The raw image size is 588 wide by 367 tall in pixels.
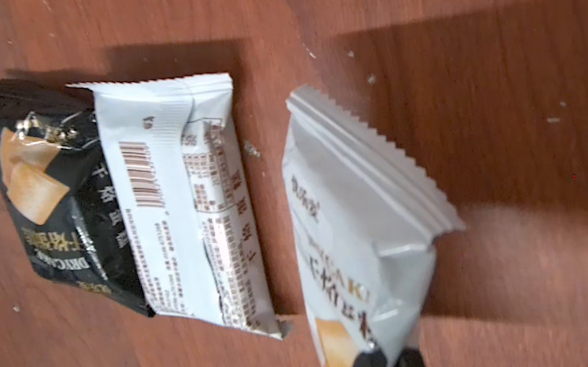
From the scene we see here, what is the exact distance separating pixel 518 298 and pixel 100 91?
0.135 m

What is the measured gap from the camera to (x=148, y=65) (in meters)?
0.158

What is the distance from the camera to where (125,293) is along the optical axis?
0.189 meters

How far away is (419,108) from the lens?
0.381 feet

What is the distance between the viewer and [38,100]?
0.574ft

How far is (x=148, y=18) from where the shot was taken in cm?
15.1

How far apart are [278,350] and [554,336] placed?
9.4 centimetres

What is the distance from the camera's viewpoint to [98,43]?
6.53 inches

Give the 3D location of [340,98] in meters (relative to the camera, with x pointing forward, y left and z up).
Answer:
(0.127, -0.013, 0.021)

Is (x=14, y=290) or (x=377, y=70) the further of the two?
(x=14, y=290)

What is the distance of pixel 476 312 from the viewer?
13.2cm

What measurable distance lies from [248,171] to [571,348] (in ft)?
0.333

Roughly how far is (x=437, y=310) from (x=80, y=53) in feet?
0.445

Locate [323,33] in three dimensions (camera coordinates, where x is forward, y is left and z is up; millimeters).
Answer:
(122, -8, 36)

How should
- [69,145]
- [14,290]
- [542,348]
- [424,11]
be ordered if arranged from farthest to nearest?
[14,290], [69,145], [542,348], [424,11]

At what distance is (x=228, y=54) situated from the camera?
0.140 metres

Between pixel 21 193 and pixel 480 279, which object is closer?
pixel 480 279

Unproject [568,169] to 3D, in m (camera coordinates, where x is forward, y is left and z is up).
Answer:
(0.103, -0.063, 0.003)

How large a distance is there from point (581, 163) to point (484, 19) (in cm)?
3.8

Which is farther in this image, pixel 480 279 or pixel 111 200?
pixel 111 200

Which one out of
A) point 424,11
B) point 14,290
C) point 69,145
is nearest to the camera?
point 424,11

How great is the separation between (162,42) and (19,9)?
61mm

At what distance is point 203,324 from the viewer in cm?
19.9
